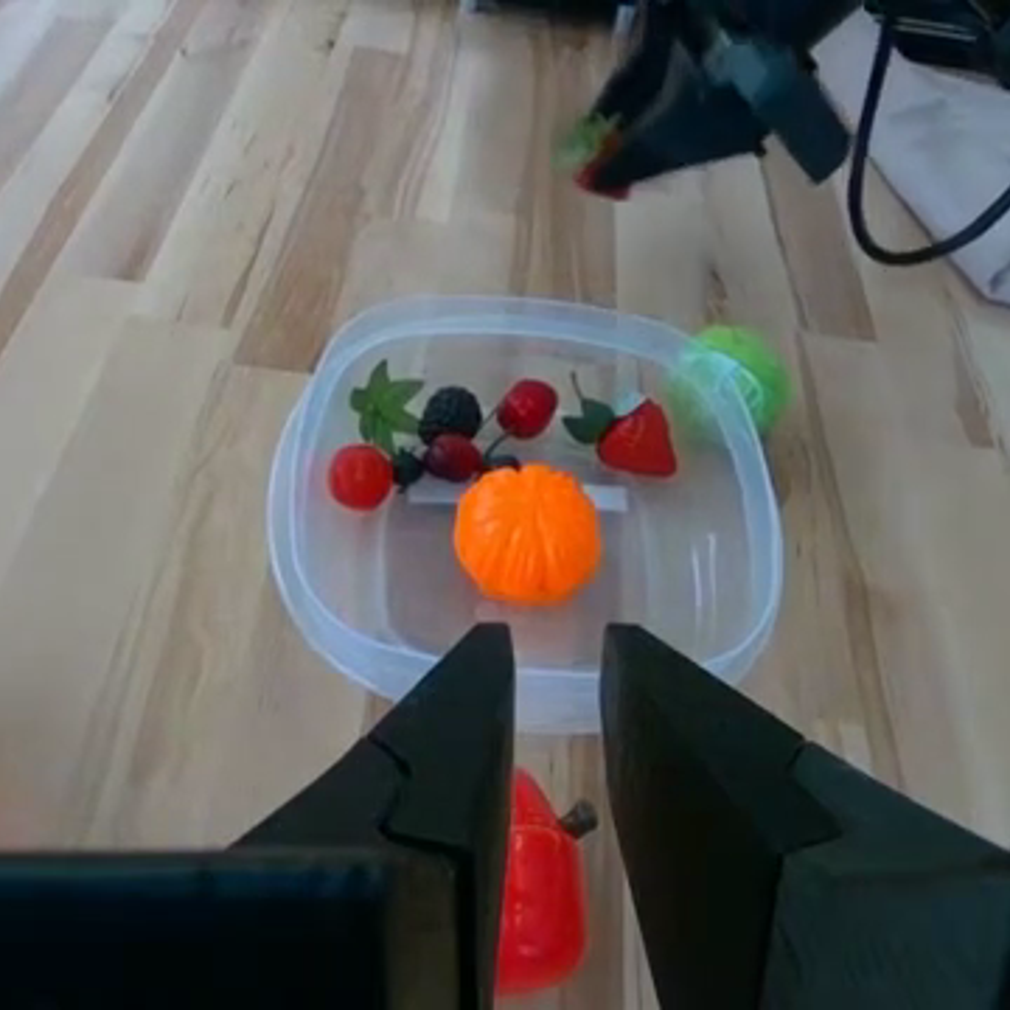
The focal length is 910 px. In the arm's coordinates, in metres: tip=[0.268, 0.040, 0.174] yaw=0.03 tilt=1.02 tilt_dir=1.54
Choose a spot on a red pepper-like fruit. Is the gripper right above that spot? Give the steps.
Red pepper-like fruit: at (542, 893)
Spot straight below the gripper: (462, 995)
Error right in the image ≈ 0.019 m
Error up in the image ≈ 0.018 m
Image right, in the arm's axes = (cos(yaw), sin(yaw)) = (cos(0.03), sin(0.03)) = (1.000, 0.030)
Image up, in the arm's axes = (-sin(yaw), cos(yaw)) = (-0.030, 1.000)
Move = error right × image right + error up × image up = 0.019 × (1.000, 0.030) + 0.018 × (-0.030, 1.000) = (0.018, 0.019) m
Target = tip + move = (0.268, 0.040) + (0.018, 0.019) = (0.286, 0.059) m
Distance to move = √(0.018² + 0.019²) = 0.026 m
Lined up (within 0.02 m)? 0.026 ≥ 0.02, so no
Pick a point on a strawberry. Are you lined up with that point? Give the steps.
Strawberry: at (629, 436)
Spot straight below the gripper: (462, 995)
Error right in the image ≈ 0.060 m
Error up in the image ≈ 0.195 m
Image right, in the arm's axes = (cos(yaw), sin(yaw)) = (cos(0.03), sin(0.03)) = (1.000, 0.030)
Image up, in the arm's axes = (-sin(yaw), cos(yaw)) = (-0.030, 1.000)
Move = error right × image right + error up × image up = 0.060 × (1.000, 0.030) + 0.195 × (-0.030, 1.000) = (0.054, 0.197) m
Target = tip + move = (0.268, 0.040) + (0.054, 0.197) = (0.322, 0.237) m
Distance to move = √(0.054² + 0.197²) = 0.204 m
Lined up (within 0.02 m)? 0.204 ≥ 0.02, so no
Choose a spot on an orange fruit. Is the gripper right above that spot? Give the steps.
Orange fruit: at (528, 523)
Spot straight below the gripper: (462, 995)
Error right in the image ≈ 0.017 m
Error up in the image ≈ 0.139 m
Image right, in the arm's axes = (cos(yaw), sin(yaw)) = (cos(0.03), sin(0.03)) = (1.000, 0.030)
Image up, in the arm's axes = (-sin(yaw), cos(yaw)) = (-0.030, 1.000)
Move = error right × image right + error up × image up = 0.017 × (1.000, 0.030) + 0.139 × (-0.030, 1.000) = (0.013, 0.140) m
Target = tip + move = (0.268, 0.040) + (0.013, 0.140) = (0.281, 0.180) m
Distance to move = √(0.013² + 0.140²) = 0.141 m
Lined up (within 0.02 m)? 0.141 ≥ 0.02, so no
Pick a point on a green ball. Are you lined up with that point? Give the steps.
Green ball: at (722, 346)
Spot straight below the gripper: (462, 995)
Error right in the image ≈ 0.100 m
Error up in the image ≈ 0.237 m
Image right, in the arm's axes = (cos(yaw), sin(yaw)) = (cos(0.03), sin(0.03)) = (1.000, 0.030)
Image up, in the arm's axes = (-sin(yaw), cos(yaw)) = (-0.030, 1.000)
Move = error right × image right + error up × image up = 0.100 × (1.000, 0.030) + 0.237 × (-0.030, 1.000) = (0.093, 0.240) m
Target = tip + move = (0.268, 0.040) + (0.093, 0.240) = (0.361, 0.280) m
Distance to move = √(0.093² + 0.240²) = 0.257 m
Lined up (within 0.02 m)? 0.257 ≥ 0.02, so no
